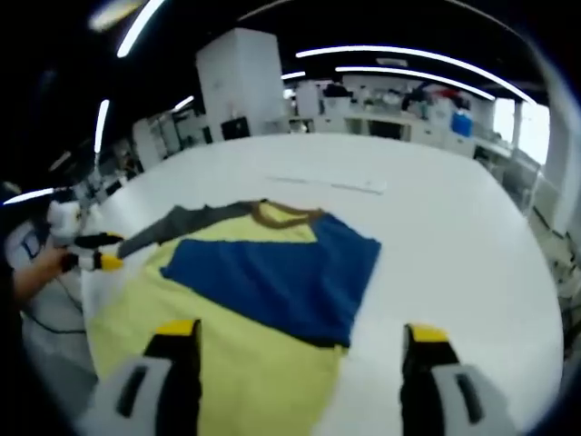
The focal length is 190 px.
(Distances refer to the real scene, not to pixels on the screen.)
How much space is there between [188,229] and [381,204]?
0.377 meters

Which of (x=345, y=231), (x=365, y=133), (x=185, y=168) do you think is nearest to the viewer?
(x=345, y=231)

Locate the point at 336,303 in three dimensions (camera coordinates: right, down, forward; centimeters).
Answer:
(3.8, 6.9, 17.9)

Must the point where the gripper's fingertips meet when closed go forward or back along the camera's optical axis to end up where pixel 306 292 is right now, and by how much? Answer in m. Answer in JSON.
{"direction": "forward", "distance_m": 0.073}

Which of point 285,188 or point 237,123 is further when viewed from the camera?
point 237,123

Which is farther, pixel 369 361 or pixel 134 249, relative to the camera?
pixel 134 249

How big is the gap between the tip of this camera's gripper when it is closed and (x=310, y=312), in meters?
0.058

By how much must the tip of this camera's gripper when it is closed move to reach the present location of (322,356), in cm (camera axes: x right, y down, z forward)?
(1.1, 5.5, 1.8)

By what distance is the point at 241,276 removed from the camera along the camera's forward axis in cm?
22.9

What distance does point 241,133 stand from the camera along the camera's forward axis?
7.136 ft

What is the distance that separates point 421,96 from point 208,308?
642.0cm

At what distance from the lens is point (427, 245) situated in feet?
0.763

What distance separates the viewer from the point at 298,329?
170 millimetres

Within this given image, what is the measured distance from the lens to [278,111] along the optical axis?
83.85 inches

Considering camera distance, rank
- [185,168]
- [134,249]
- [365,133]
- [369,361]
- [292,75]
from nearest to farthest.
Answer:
[369,361], [134,249], [185,168], [365,133], [292,75]

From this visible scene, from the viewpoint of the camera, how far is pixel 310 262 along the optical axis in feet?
0.771

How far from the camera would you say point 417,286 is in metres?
0.187

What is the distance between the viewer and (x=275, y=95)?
232.9 centimetres

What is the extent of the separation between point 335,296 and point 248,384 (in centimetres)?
12.4

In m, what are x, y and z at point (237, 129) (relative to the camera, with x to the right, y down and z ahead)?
(-0.801, -1.377, 2.137)

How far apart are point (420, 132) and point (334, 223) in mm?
2092

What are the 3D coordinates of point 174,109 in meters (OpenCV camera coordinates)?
(-3.660, -3.700, 3.836)

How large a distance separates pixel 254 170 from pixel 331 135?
20.59 inches

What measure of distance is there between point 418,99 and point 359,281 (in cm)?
627.7

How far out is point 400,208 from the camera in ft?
1.018

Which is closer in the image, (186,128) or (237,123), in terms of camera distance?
(237,123)

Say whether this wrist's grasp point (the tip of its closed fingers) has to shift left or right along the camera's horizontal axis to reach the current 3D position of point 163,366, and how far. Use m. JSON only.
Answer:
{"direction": "left", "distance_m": 0.068}
